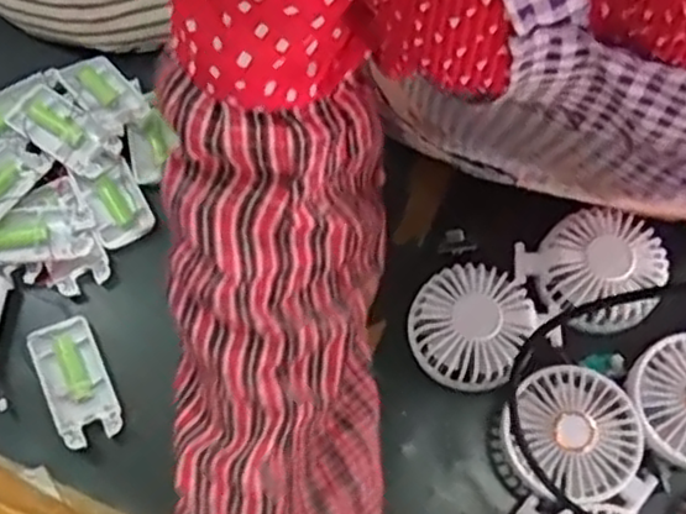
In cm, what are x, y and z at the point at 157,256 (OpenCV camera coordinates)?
(-14.9, -0.1, 63.7)

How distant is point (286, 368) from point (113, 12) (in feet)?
1.305

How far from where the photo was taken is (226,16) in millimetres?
278

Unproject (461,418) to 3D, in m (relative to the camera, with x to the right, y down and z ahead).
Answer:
(0.086, 0.118, 0.590)

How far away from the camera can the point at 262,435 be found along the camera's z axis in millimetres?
384

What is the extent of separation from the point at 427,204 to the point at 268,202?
0.332 metres

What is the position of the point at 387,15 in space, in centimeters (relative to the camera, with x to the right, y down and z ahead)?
(1.5, -8.2, 27.5)

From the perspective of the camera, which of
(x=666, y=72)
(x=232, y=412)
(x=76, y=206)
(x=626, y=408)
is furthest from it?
(x=76, y=206)

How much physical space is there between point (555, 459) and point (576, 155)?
0.807 ft

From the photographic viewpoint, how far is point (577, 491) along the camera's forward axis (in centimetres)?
53.2

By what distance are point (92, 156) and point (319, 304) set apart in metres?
0.315

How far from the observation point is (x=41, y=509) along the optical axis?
0.546 m

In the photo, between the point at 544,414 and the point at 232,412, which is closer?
the point at 232,412

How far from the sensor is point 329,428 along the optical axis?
0.432 m

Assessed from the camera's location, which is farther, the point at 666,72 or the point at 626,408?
the point at 626,408

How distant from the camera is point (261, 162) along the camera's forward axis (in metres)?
0.322

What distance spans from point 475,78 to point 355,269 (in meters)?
0.147

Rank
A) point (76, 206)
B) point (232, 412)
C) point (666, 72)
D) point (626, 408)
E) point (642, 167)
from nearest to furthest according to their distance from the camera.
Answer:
1. point (666, 72)
2. point (642, 167)
3. point (232, 412)
4. point (626, 408)
5. point (76, 206)

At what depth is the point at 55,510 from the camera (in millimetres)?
547

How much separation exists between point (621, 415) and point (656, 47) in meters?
0.358

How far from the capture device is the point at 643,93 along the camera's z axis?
0.268 metres

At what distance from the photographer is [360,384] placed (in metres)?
0.447
